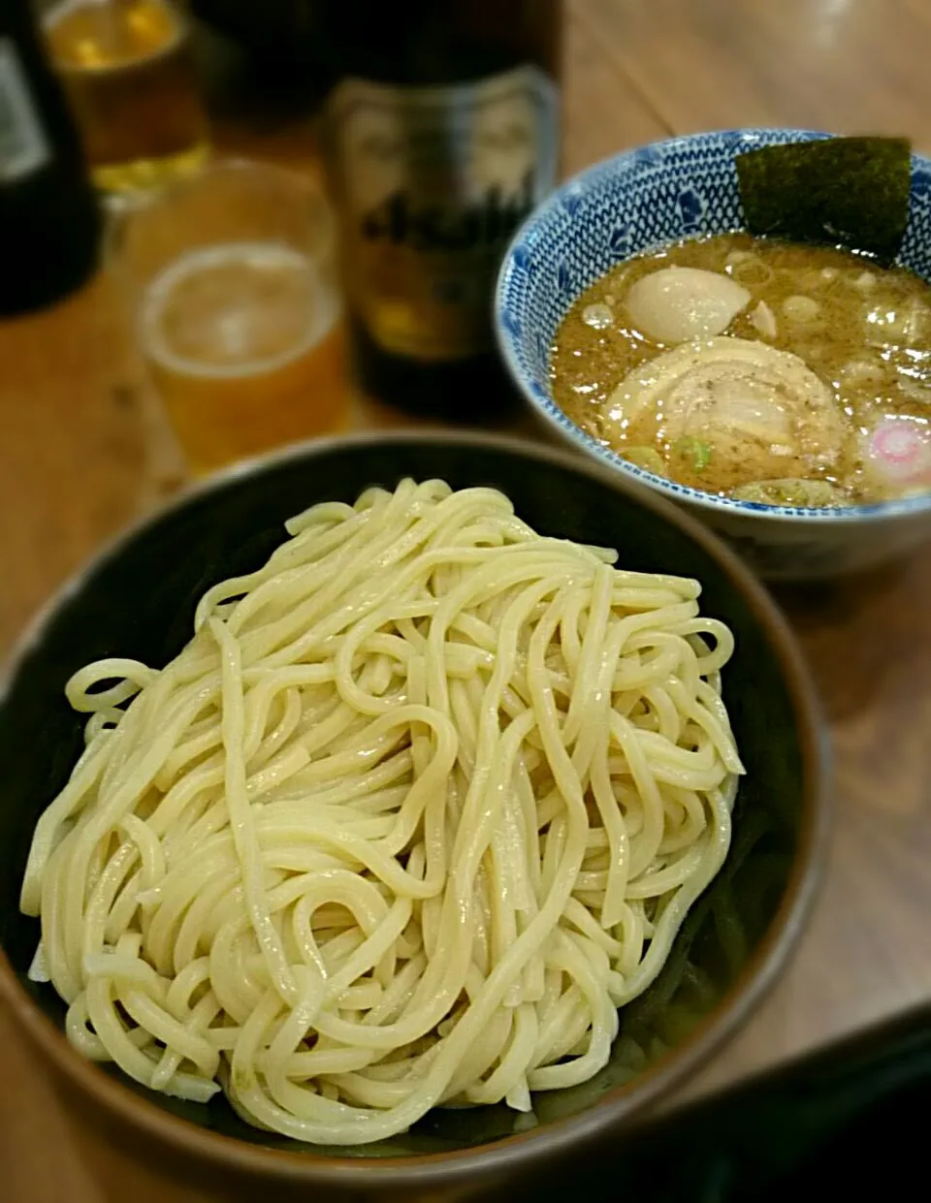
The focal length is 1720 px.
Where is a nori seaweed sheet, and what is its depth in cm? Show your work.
Location: (830, 193)
Edge pixels: (740, 185), (909, 198)
Size in the image = √((909 − 740)² + (198 − 185)²) = 169 px
Real size ≈ 4.7 cm
Depth = focal length × real size ÷ size in the image = 1720 × 4.7 ÷ 169 = 47.8 cm
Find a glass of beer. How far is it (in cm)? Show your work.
Location: (236, 308)
Edge pixels: (211, 166), (263, 450)
Size in the image = √((263 − 211)² + (450 − 166)²) = 289 px
Real size ≈ 9.8 cm
Depth = focal length × real size ÷ size in the image = 1720 × 9.8 ÷ 289 = 58.3 cm
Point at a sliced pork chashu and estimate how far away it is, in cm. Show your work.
Location: (729, 413)
Edge pixels: (609, 398), (842, 427)
Size in the image = √((842 − 609)² + (427 − 398)²) = 235 px
Real size ≈ 6.2 cm
Depth = focal length × real size ÷ size in the image = 1720 × 6.2 ÷ 235 = 45.4 cm
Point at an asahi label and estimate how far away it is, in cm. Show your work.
Location: (436, 201)
Edge pixels: (396, 353), (468, 85)
Size in the image = √((468 − 396)² + (353 − 85)²) = 278 px
Real size ≈ 8.5 cm
Depth = focal length × real size ÷ size in the image = 1720 × 8.5 ÷ 278 = 52.6 cm
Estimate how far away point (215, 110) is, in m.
0.70
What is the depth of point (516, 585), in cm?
37.5
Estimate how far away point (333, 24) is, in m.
0.52
